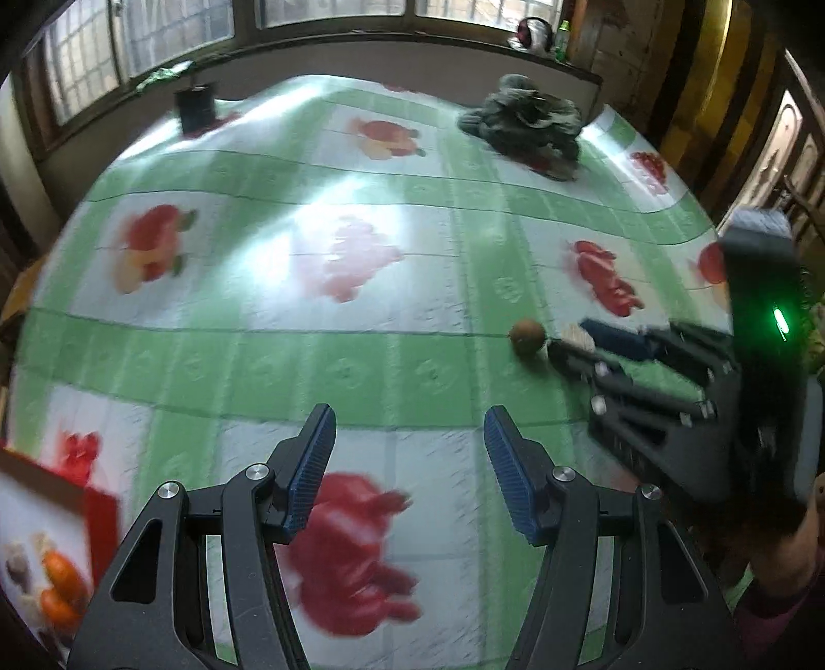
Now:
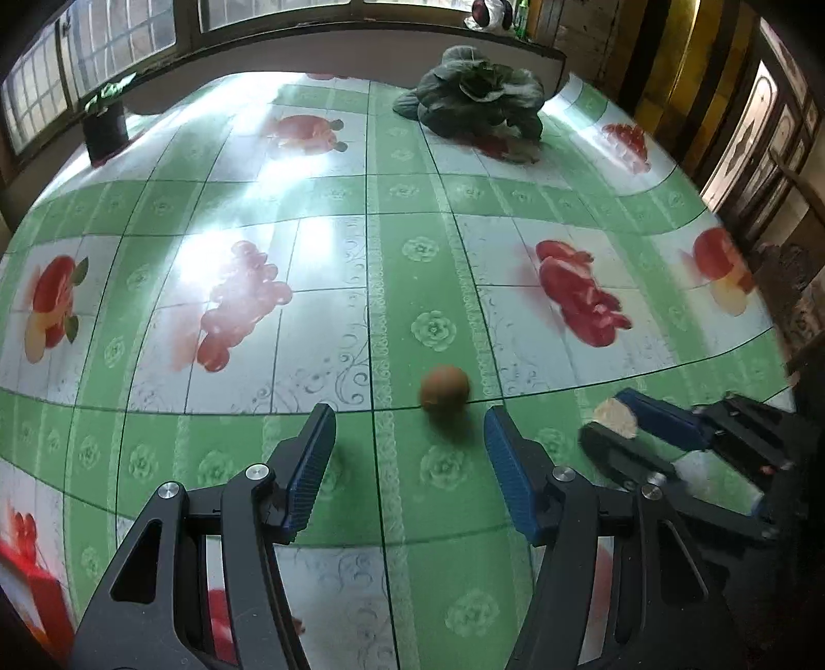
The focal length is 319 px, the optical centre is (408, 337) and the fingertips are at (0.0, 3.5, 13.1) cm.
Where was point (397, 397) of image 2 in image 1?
[487, 328]
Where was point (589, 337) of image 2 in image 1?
[612, 309]
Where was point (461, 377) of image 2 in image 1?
[538, 325]
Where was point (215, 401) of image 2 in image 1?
[345, 323]
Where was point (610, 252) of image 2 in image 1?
[629, 254]
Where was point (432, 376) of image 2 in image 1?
[521, 321]
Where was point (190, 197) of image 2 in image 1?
[296, 174]
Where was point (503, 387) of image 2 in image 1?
[554, 331]
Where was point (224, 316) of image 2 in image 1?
[345, 265]
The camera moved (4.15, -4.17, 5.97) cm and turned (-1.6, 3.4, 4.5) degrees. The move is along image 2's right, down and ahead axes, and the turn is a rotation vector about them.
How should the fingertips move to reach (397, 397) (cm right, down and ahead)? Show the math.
Match in image 1: (487, 328)
Lens distortion: small
Without the rotation = (487, 328) rotated by (1.6, -3.4, -4.5) degrees = (466, 314)
Shift in y = 314 - 397 = -83 px
Pixels from centre = 314 - 337 = -23 px
Depth = (focal length * move down - pixels from centre * move ahead) / shift = (319 * (-4.17) - (-23) * 5.97) / (-83) = (-1330.23 - (-137.31)) / (-83) = -1192.92 / (-83) = 14.4 cm
Right of the camera = (x - centre x) * depth / focal length = (397 - 408) * 14.4 / 319 = -0.5 cm
Down from the camera = (y - centre y) * depth / focal length = (397 - 337) * 14.4 / 319 = 2.7 cm
Offset = (right, down, depth) - fingertips = (-0.5, 2.7, 14.4) - (0.0, 3.5, 13.1) = (-0.5, -0.8, 1.3) cm
Would the fingertips close on that exact spot? maybe
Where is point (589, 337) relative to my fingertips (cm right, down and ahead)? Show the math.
Match in image 1: (612, 309)
Lens distortion: too large to triangulate
Depth ≈ 17.0 cm
Right of the camera ≈ 10.9 cm
Down from the camera ≈ 0.0 cm
Offset = (right, down, depth) - fingertips = (10.9, 0.0, 17.0) - (0.0, 3.5, 13.1) = (10.9, -3.5, 3.9) cm
Would the fingertips close on that exact spot? no
